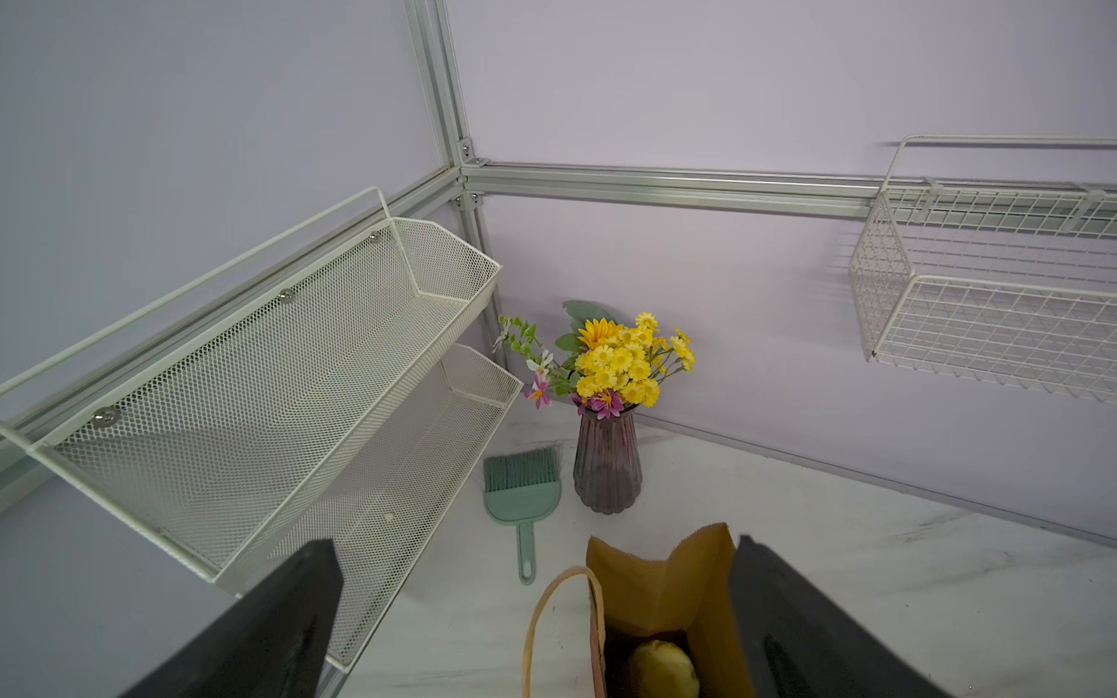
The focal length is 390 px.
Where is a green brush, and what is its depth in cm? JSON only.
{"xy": [521, 476], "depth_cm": 63.5}
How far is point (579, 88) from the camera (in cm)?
46.3
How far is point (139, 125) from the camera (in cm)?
27.7
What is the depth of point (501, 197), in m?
0.594
